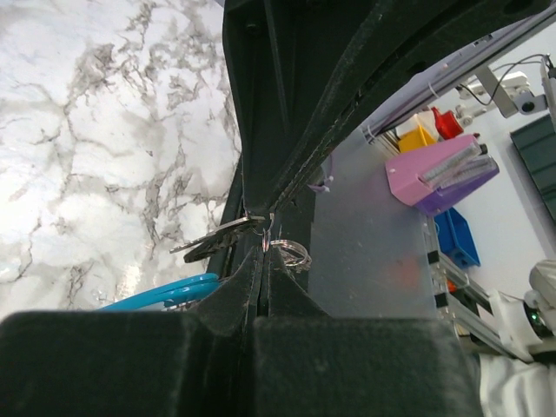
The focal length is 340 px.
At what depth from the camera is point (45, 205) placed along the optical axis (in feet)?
0.943

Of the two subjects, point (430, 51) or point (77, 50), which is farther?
point (77, 50)

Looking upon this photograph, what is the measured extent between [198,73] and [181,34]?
0.240 ft

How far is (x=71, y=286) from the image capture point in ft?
0.904

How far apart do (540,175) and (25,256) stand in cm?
273.8

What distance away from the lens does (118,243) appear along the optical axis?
31.7 cm

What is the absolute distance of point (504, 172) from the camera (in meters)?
2.481

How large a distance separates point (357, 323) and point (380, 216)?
718mm

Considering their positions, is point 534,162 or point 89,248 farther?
point 534,162

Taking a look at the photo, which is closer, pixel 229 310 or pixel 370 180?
pixel 229 310

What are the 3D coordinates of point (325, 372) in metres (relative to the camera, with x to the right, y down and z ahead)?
(0.004, 0.014, 0.031)

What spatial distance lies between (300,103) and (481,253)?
265.5 centimetres

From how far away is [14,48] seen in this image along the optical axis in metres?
0.327

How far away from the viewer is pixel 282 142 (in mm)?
129

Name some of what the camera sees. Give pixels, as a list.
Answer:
- key (213, 239)
- keyring (291, 254)

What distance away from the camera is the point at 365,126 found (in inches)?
33.38

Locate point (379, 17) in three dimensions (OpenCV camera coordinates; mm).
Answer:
(27, -53, 92)

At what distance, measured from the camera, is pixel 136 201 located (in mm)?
348
